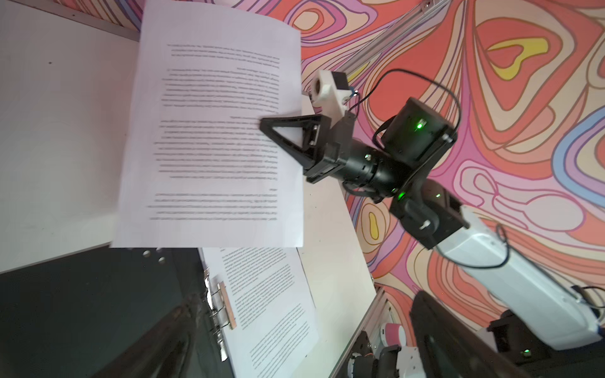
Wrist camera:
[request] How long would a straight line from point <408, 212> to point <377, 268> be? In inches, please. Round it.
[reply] 23 in.
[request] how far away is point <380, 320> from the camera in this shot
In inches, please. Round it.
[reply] 27 in.
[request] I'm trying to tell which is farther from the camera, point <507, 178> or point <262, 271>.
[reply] Point <507, 178>.
